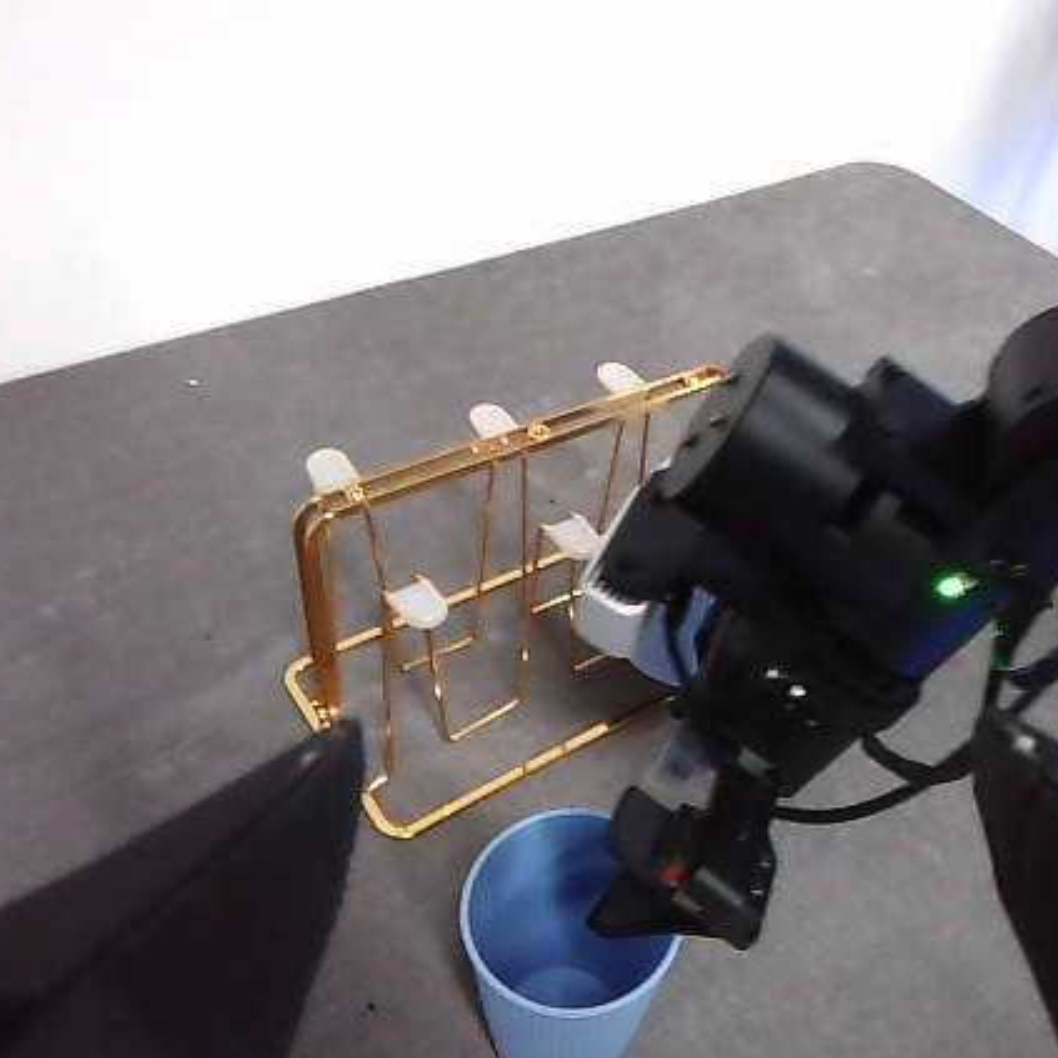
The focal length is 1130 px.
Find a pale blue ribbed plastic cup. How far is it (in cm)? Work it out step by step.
Position in the image: (581, 1026)
Edges: (496, 838), (621, 1054)
Span in the image = sqrt((621 - 496)**2 + (1054 - 838)**2) = 250 px
Physical span ~ 9.8 cm
Distance = focal length * physical span / span in the image = 1130 * 9.8 / 250 = 44.3 cm
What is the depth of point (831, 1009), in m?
0.52
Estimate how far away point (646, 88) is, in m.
0.95
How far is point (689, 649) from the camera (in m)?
0.44
